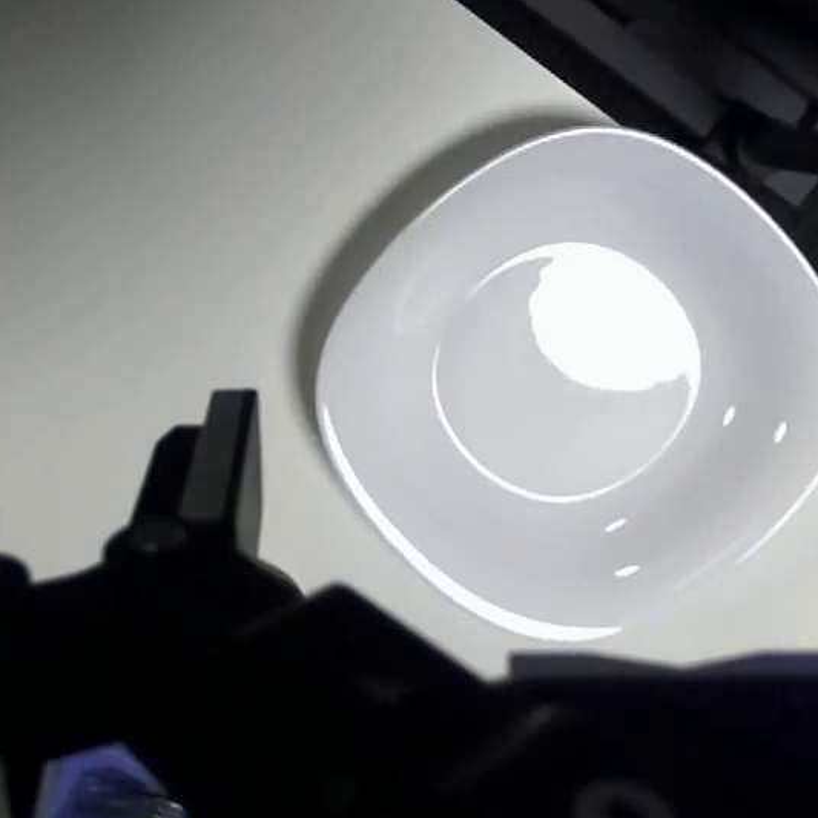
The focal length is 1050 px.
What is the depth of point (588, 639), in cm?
50.8
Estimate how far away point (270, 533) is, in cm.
50.3
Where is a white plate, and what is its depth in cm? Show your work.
Pixel: (590, 362)
Edge pixels: (394, 548), (774, 223)
Apparent size = √((774 − 394)² + (548 − 223)²) = 500 px
Actual size ≈ 21.5 cm
Distance from the camera = focal length × actual size ÷ apparent size = 1050 × 21.5 ÷ 500 = 45.1 cm
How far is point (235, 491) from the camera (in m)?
0.129
